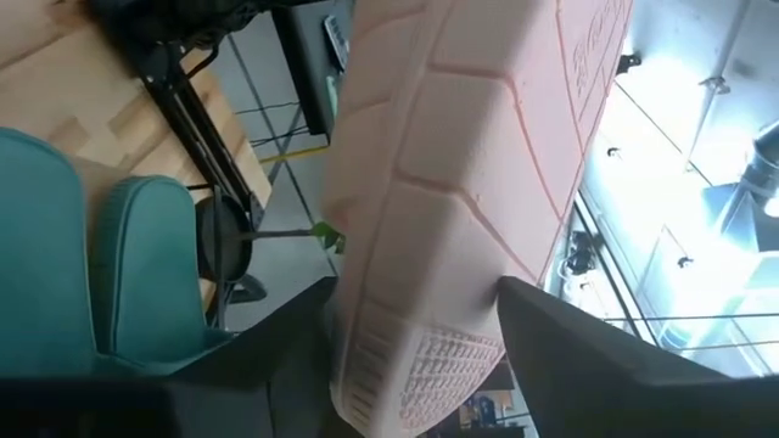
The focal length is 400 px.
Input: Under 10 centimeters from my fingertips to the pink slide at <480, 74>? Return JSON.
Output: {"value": true}
